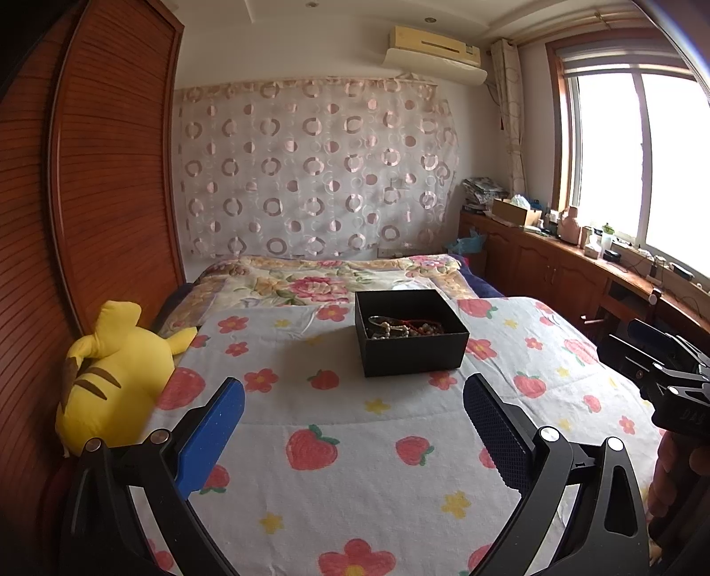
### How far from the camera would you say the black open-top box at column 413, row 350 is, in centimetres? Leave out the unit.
30.5

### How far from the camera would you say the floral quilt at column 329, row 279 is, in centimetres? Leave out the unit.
129.9

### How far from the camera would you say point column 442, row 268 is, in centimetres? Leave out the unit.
136.8

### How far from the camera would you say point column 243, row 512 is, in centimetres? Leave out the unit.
15.9

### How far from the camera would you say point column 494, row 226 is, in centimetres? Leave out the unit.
178.7

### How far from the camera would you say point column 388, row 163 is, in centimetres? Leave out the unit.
193.7

